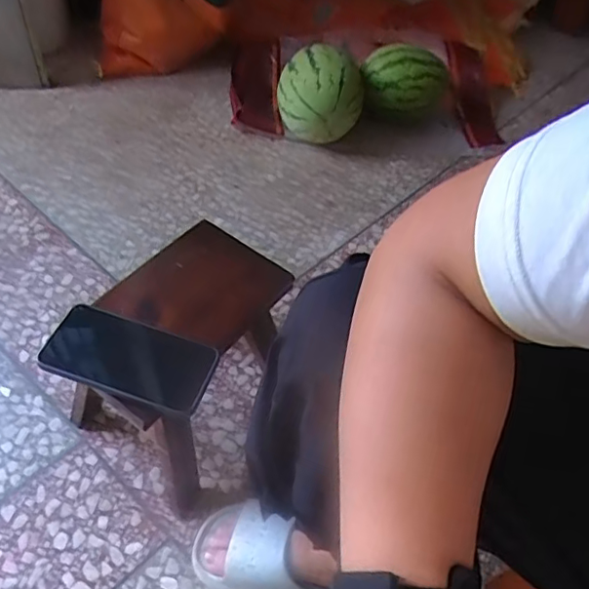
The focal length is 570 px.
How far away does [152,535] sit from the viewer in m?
0.672

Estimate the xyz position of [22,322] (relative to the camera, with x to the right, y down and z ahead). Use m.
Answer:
(-0.405, 0.041, 0.844)

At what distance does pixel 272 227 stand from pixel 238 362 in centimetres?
28.5

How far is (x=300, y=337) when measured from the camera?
35.1cm

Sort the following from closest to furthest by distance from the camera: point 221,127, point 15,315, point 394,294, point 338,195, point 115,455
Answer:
point 394,294 → point 115,455 → point 15,315 → point 338,195 → point 221,127

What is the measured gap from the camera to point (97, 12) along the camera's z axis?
127.5 centimetres

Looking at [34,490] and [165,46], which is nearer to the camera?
[34,490]

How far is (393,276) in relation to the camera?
26.6cm

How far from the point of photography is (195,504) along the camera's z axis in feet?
2.292

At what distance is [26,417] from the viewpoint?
0.750m

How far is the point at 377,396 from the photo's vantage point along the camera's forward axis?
0.839 feet

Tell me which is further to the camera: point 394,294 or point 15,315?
point 15,315

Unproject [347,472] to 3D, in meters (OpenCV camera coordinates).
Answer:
(0.025, 0.083, 0.264)

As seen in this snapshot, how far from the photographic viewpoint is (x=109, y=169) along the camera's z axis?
1084mm

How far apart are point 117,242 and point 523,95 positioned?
1076mm

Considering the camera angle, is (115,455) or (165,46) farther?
(165,46)

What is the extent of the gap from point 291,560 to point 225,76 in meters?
1.047

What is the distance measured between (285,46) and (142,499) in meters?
1.015

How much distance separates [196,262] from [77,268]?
1.190 ft

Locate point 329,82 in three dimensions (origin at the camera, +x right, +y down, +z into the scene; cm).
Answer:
(6.5, -39.7, 106.0)

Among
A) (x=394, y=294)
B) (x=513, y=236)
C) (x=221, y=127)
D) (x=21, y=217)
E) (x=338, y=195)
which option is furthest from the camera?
(x=221, y=127)

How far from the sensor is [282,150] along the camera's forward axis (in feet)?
3.803

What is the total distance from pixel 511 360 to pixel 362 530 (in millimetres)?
104
